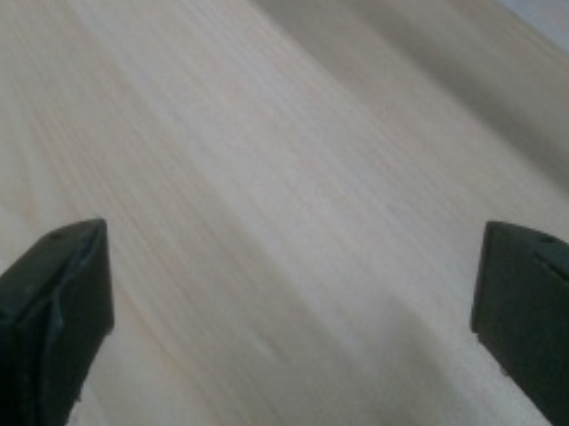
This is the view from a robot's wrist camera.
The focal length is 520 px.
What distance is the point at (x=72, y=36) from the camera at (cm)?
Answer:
The point at (x=72, y=36) sits about 16.6 centimetres away.
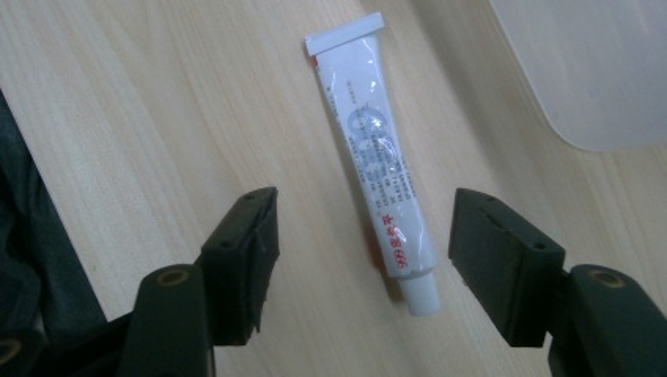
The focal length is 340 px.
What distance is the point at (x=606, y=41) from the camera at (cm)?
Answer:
The point at (x=606, y=41) sits about 16.5 centimetres away.
